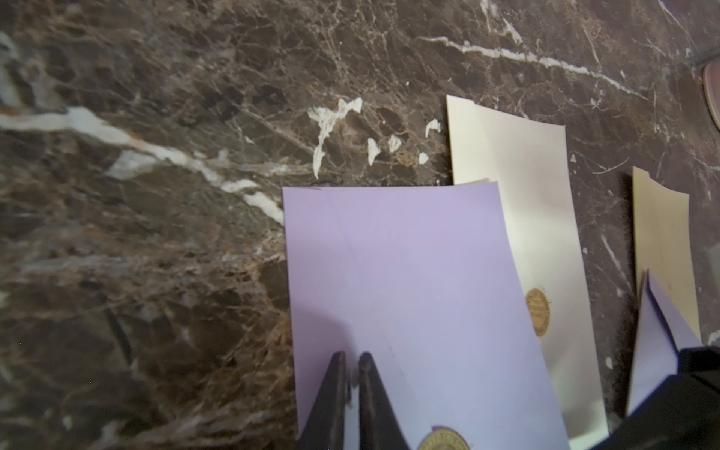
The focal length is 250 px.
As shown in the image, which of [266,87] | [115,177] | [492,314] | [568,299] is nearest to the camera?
[115,177]

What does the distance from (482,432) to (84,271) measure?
168 millimetres

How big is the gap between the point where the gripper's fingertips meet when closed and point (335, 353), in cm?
0.8

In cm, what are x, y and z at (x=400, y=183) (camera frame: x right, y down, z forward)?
(2.3, -1.8, 11.9)

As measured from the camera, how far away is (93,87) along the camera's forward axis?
0.078 metres

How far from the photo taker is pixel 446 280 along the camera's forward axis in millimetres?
120

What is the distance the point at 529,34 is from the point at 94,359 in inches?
10.84

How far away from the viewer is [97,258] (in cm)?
7.4

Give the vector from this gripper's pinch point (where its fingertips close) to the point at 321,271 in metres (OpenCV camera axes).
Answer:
(-0.012, -0.033, 0.003)

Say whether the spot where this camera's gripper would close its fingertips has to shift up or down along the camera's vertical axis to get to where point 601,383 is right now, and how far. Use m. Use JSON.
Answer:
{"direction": "down", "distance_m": 0.047}

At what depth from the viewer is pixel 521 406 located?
13.1 cm

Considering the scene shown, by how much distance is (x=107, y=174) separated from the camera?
0.077 metres

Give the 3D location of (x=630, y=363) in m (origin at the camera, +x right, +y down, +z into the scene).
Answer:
(0.201, 0.094, 0.181)

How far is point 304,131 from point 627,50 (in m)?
0.334

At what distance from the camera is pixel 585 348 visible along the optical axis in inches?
6.40

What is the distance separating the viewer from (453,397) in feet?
0.379

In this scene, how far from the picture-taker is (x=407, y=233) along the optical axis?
115mm

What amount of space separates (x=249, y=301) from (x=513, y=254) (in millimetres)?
140

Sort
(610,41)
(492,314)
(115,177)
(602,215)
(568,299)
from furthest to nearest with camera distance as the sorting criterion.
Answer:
(610,41) → (602,215) → (568,299) → (492,314) → (115,177)

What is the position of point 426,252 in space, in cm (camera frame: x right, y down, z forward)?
(3.5, 1.3, 11.8)

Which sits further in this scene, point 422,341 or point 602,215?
point 602,215

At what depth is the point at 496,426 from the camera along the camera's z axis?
4.84 inches

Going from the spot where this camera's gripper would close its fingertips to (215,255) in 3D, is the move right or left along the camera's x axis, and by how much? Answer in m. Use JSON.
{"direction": "left", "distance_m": 0.047}

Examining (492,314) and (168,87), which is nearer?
(168,87)

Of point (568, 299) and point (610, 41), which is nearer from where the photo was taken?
point (568, 299)

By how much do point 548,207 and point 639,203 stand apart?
120mm

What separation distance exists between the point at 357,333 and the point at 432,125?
10.2cm
